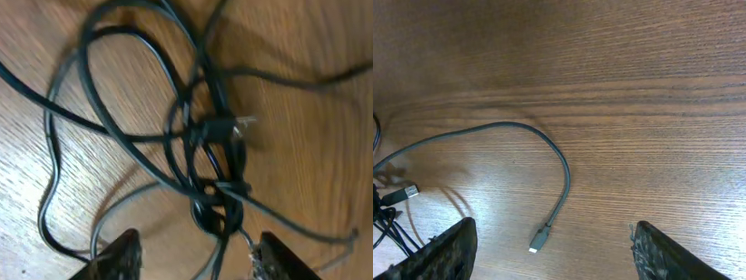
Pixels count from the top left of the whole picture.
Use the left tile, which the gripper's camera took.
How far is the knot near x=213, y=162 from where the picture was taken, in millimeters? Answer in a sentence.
Looking through the camera, the knot near x=213, y=162 is about 174 mm away.

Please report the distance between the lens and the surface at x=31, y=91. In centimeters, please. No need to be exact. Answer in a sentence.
Relative to the camera, the surface at x=31, y=91 sits at a depth of 12 cm.

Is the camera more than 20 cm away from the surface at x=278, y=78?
Nope.

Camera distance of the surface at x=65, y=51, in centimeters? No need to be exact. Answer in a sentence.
The surface at x=65, y=51 lies at roughly 12 cm from the camera.

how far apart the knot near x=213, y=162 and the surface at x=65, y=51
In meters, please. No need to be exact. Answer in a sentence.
A straight line from the knot near x=213, y=162 to the surface at x=65, y=51 would be 0.10 m long.

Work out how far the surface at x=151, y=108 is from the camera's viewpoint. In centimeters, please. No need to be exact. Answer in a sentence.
Seen from the camera, the surface at x=151, y=108 lies at a depth of 15 cm.

